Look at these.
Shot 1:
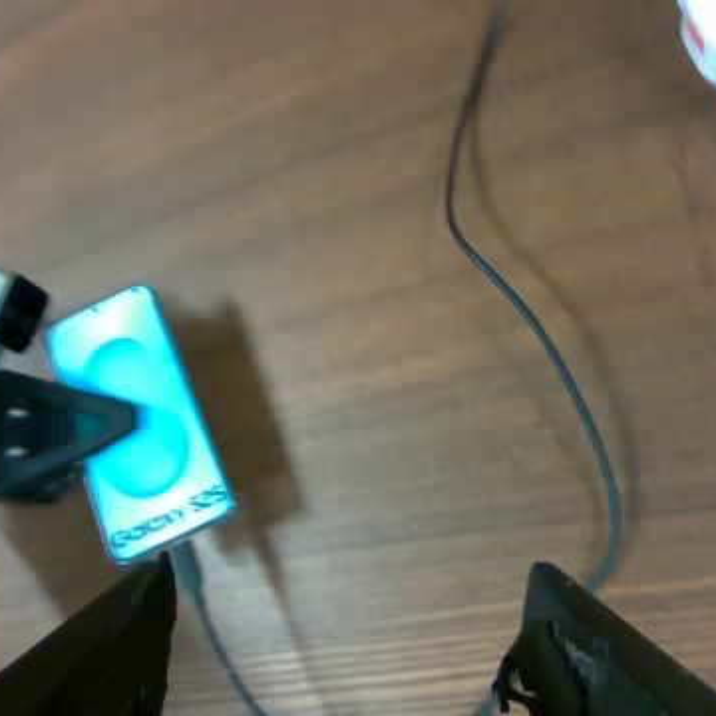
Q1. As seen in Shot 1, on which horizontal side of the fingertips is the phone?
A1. left

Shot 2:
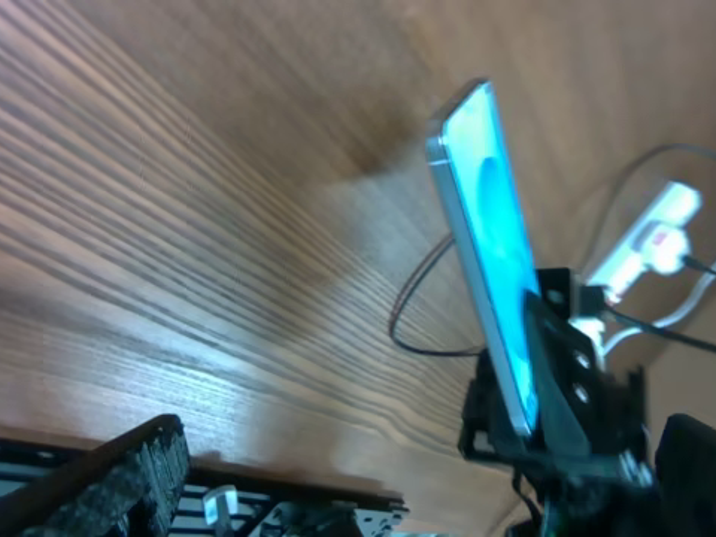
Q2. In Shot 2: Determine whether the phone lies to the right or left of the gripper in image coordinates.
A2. right

